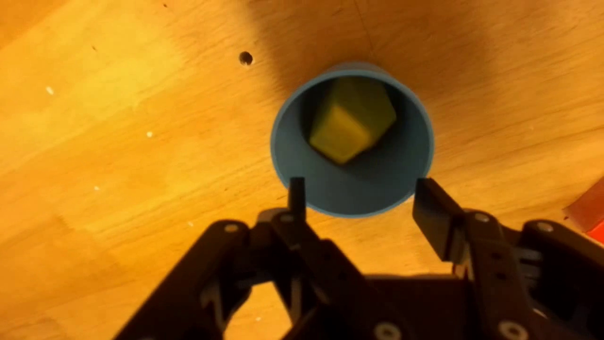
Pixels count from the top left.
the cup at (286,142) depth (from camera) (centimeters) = 19.8
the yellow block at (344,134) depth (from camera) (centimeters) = 21.7
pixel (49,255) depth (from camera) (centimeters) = 36.1
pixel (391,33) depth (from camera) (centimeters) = 21.4
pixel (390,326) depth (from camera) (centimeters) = 6.9
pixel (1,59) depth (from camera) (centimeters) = 26.1
